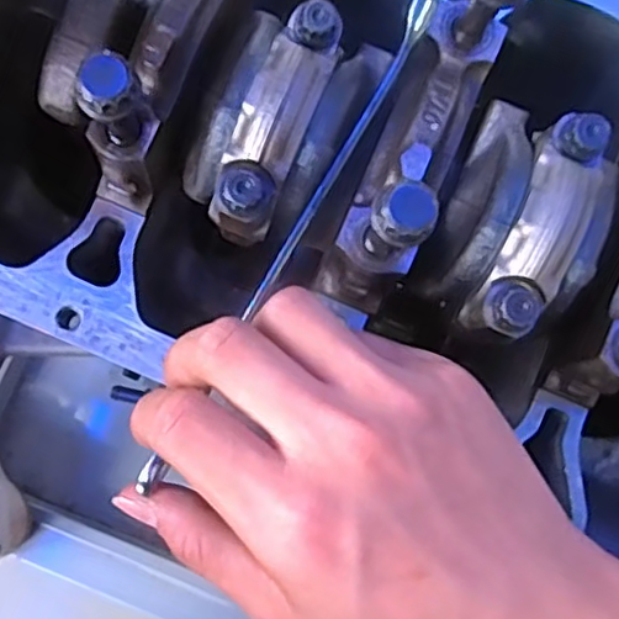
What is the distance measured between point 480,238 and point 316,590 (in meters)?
0.115

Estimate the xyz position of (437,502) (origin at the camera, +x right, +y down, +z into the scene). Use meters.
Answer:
(0.032, 0.049, 0.191)

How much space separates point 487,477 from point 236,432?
6.7 cm

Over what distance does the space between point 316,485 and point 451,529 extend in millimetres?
38

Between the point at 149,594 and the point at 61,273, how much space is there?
0.575 metres

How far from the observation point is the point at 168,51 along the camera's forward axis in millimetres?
235

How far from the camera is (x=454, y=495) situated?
19.4cm

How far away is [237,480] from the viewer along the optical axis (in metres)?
0.187

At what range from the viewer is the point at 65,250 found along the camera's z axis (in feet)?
0.880

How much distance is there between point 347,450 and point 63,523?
631mm

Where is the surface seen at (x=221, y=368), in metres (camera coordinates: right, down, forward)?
(-0.024, 0.016, 0.199)

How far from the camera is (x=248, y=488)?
186 mm

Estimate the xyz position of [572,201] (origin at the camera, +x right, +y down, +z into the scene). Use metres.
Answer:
(0.075, -0.031, 0.223)

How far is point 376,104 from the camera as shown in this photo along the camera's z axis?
9.30 inches

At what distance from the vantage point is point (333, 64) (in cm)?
23.0

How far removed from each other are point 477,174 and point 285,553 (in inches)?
5.36

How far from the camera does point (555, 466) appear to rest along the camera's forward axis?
0.909 feet

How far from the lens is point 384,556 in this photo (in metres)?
0.183
